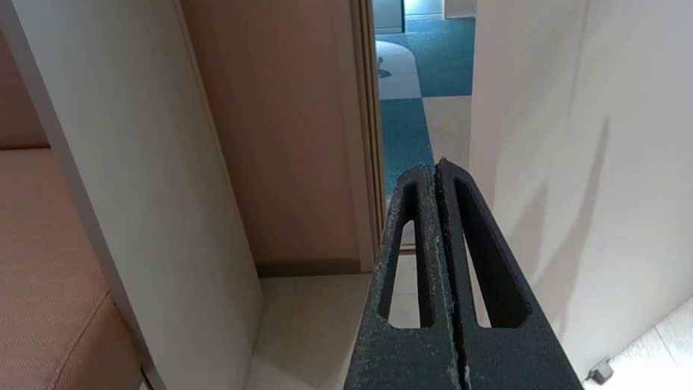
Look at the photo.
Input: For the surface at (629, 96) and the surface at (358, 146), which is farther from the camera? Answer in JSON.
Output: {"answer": "surface at (358, 146)"}
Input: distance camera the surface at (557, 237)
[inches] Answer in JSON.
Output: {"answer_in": 22.8}
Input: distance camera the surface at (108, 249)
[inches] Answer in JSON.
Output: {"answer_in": 23.1}
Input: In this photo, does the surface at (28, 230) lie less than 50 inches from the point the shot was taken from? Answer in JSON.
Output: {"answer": true}
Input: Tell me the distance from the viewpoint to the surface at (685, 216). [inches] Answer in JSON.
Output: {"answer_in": 29.7}
